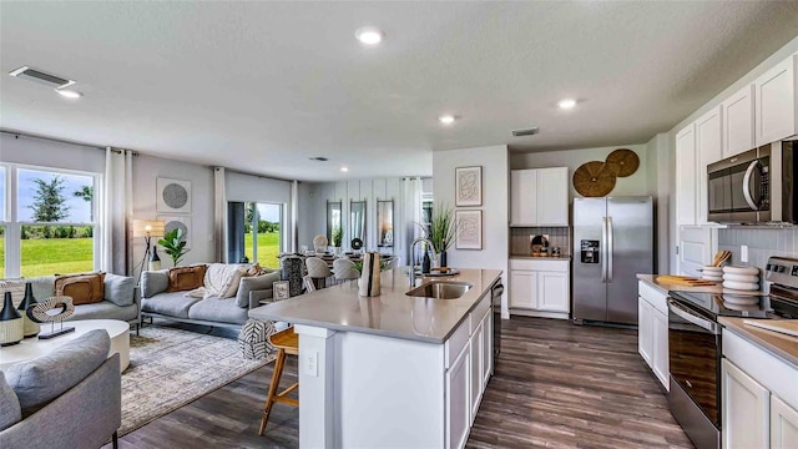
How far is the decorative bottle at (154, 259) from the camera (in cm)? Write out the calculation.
Opposite edges: (154, 245), (154, 270)
True size ≈ 39.3 cm
Size in the image = 270 - 245 = 25 px
Focal length ≈ 370 px
Depth = focal length * true size / size in the image = 370 * 39.3 / 25 = 581.6 cm
